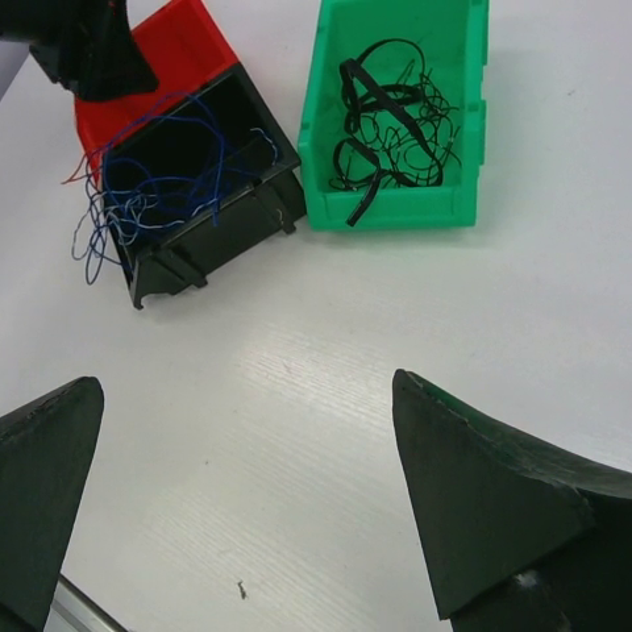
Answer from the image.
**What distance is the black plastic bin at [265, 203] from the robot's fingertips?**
27.5cm

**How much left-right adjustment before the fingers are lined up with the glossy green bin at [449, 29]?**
Right 15.1cm

